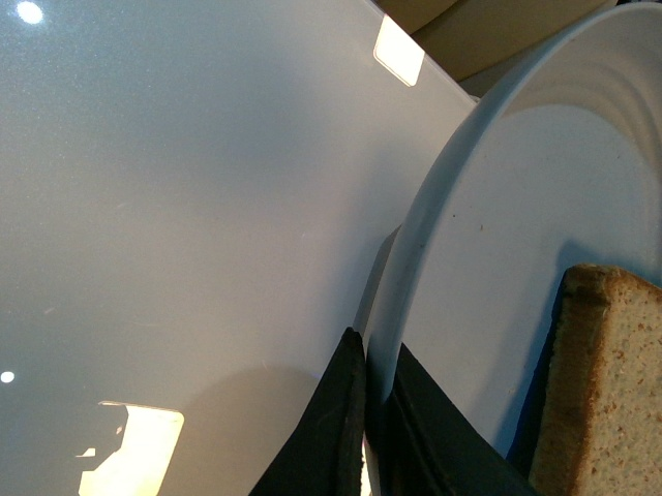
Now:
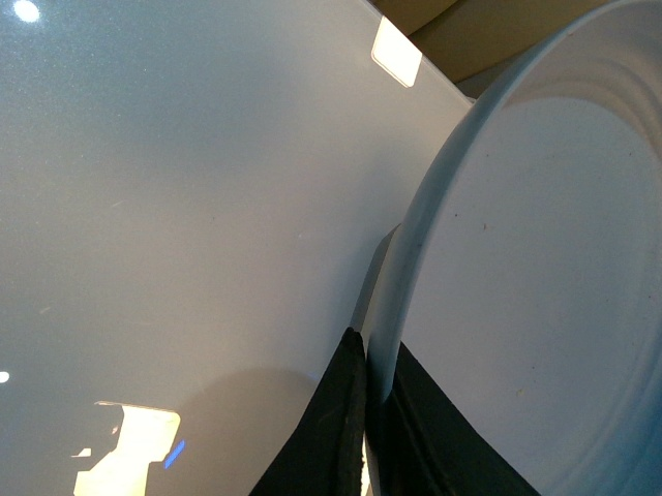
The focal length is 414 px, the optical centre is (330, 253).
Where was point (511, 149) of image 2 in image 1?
[519, 150]
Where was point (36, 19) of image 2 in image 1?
[40, 20]
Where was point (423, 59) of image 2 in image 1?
[426, 57]
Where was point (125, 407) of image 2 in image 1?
[130, 407]
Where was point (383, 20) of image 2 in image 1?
[385, 18]
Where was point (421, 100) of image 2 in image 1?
[423, 99]
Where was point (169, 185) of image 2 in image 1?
[172, 185]
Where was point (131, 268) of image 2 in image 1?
[135, 268]
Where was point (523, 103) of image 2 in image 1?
[531, 105]
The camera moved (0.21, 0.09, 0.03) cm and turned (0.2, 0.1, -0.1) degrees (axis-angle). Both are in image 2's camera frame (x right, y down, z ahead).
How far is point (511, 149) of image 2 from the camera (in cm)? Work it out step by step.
Match in image 1: (519, 150)
Lens distortion: small
Without the rotation = (519, 150) rotated by (-0.2, -0.1, 0.1) degrees = (518, 152)
Disparity in x = 518 - 511 = 7 px, too small to triangulate
Depth: about 12.4 cm
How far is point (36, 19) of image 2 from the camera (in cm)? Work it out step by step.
Match in image 1: (40, 20)
Lens distortion: small
Without the rotation = (40, 20) rotated by (-0.2, -0.1, 0.1) degrees = (40, 21)
Disparity in x = 40 - 36 = 4 px, too small to triangulate
Depth: about 29.8 cm
